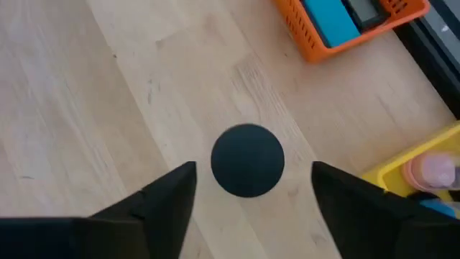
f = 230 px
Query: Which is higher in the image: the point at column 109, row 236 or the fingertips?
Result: the fingertips
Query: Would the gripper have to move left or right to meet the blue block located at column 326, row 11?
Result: right
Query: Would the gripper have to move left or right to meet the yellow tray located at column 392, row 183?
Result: right
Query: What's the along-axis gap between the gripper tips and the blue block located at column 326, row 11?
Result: approx. 0.167 m
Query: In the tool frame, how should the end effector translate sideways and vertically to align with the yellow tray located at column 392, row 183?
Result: 0.154 m right, 0.079 m down
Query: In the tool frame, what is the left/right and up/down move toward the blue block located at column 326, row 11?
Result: 0.085 m right, 0.086 m up
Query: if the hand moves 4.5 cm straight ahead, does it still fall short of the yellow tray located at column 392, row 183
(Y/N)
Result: Y
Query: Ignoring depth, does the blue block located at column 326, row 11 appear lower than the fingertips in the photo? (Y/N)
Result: N
